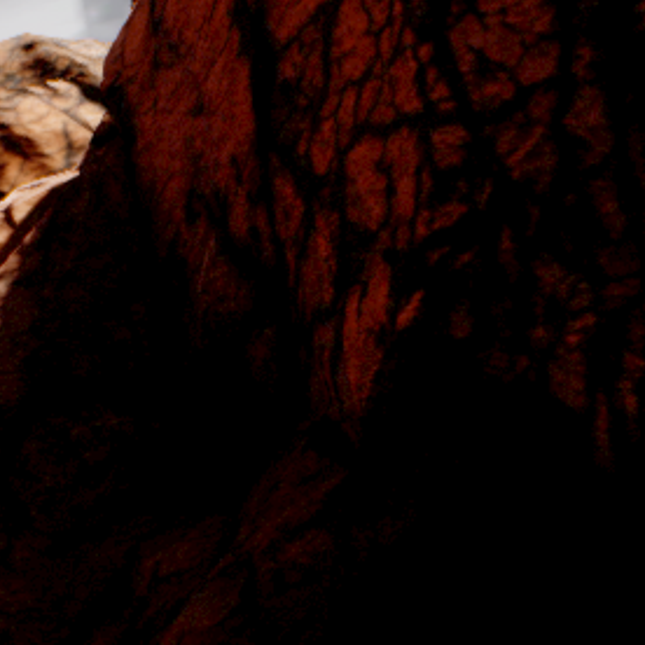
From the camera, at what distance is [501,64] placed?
9.49 m

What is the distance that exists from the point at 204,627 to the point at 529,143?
6.65 metres

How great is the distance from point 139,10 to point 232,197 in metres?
5.61

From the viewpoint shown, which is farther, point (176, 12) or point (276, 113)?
point (176, 12)

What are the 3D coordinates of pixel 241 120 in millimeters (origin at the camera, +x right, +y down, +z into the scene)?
(-1407, -3280, 12465)

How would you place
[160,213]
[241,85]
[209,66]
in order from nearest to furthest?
[241,85]
[209,66]
[160,213]

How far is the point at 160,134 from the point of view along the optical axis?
14319 millimetres

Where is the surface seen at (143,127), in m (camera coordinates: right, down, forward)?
(-3.59, -3.81, 14.66)

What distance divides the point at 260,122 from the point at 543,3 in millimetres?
4323

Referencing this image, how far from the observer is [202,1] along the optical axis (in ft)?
44.5

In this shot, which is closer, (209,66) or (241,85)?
(241,85)

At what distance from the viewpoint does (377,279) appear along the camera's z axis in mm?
9641

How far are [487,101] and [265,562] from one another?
19.7ft

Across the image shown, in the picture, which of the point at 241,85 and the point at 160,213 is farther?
the point at 160,213

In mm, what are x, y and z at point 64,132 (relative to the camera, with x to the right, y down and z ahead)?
(-13184, -9579, 37000)

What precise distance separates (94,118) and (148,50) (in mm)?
26382

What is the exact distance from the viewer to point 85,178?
14.5 meters

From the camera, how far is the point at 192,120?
1370 cm

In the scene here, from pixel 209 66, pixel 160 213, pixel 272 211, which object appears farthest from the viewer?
pixel 160 213

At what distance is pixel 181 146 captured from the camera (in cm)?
1390

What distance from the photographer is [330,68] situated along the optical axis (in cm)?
1078

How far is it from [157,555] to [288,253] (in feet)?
15.8

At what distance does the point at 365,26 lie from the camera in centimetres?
1048
